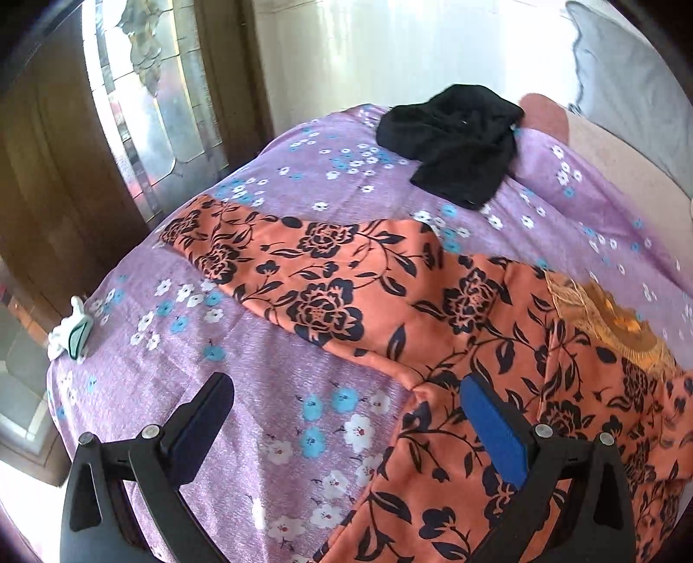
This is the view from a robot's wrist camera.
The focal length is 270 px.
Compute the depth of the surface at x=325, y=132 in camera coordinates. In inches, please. That's 20.9 inches.
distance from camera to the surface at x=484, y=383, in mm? That's 94 millimeters.
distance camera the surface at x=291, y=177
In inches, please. Close to 16.5 inches.
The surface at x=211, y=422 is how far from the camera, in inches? I'd estimate 3.3 inches.
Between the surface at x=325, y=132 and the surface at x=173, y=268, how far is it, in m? I get 0.456 meters.
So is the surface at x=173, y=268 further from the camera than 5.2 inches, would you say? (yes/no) yes
